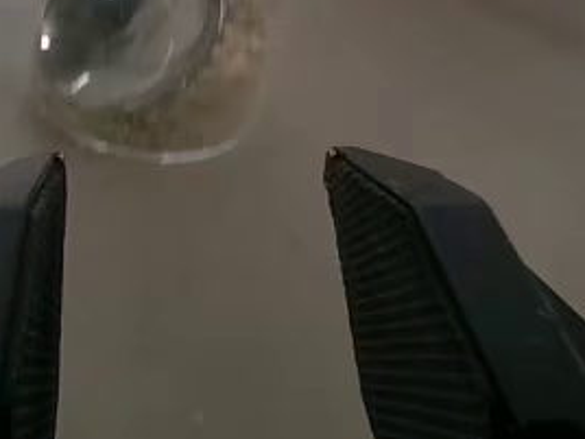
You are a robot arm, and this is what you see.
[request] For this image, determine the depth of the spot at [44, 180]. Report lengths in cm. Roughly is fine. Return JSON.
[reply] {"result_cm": 9}
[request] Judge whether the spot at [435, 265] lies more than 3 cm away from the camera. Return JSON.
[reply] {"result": true}
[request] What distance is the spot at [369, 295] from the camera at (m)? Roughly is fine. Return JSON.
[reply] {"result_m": 0.09}
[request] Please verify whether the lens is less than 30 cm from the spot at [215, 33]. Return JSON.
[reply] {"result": true}
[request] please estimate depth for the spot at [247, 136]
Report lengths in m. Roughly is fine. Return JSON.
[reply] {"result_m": 0.20}
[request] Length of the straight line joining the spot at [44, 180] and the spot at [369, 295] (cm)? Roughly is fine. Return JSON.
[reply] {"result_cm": 3}
